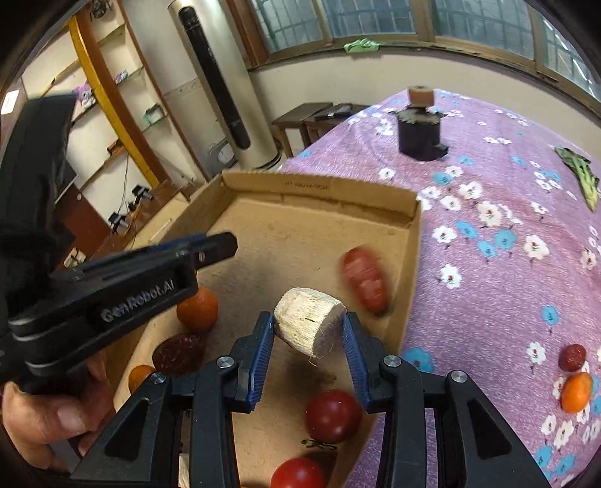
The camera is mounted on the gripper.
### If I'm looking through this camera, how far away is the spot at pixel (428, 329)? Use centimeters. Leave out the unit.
13.5

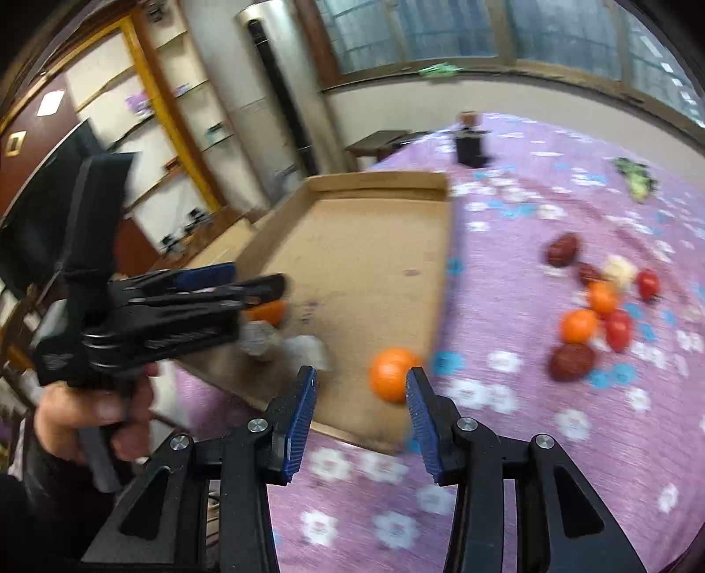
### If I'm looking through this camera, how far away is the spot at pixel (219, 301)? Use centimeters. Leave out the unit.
12.5

